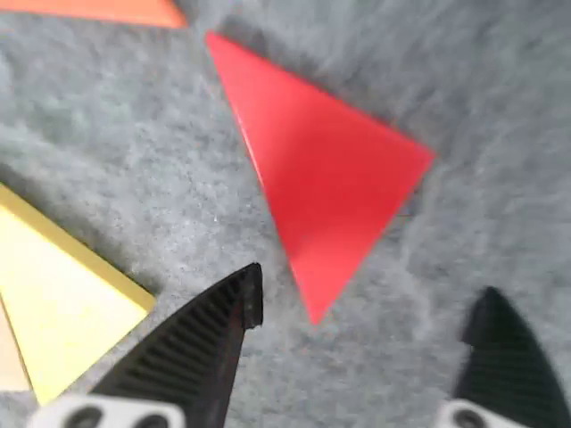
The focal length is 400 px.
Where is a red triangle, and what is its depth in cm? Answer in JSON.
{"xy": [321, 170], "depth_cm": 11.6}
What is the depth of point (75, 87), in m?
0.12
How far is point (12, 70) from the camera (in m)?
0.11
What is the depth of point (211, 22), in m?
0.11
